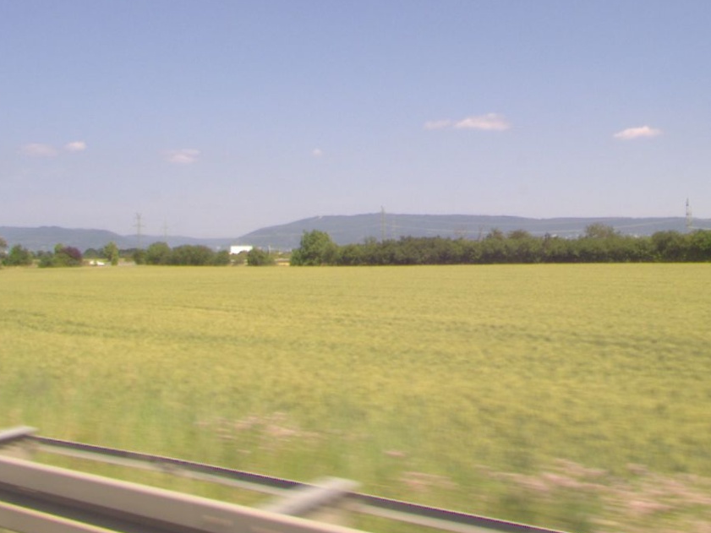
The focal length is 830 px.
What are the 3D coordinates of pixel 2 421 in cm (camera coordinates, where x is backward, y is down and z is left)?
(-697, 118, 277)

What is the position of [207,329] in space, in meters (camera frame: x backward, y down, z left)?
(-26.74, 1.91, 4.53)

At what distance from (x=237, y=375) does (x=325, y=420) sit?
12.6ft

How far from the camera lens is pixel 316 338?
936 inches

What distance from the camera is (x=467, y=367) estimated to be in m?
16.3

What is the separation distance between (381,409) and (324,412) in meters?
0.75

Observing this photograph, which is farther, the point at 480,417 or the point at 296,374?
the point at 296,374

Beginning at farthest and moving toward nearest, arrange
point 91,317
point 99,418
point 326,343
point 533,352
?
1. point 91,317
2. point 326,343
3. point 533,352
4. point 99,418

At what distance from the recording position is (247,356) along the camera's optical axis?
18.8m

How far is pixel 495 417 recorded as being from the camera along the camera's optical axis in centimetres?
996

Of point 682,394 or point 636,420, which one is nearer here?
point 636,420

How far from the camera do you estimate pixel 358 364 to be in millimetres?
17002

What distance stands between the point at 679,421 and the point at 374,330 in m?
17.1

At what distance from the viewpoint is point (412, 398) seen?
11.1 m

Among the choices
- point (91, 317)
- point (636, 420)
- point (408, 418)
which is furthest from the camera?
point (91, 317)

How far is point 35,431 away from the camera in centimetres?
663

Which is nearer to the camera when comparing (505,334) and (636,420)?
(636,420)

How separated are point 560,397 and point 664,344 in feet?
35.7

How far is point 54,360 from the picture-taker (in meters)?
16.7

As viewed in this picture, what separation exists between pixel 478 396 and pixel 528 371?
466 cm

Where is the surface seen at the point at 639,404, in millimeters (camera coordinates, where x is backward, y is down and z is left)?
(-10687, 1762, -3784)

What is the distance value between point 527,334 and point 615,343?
3.10m

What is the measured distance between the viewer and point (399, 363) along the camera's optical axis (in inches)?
693
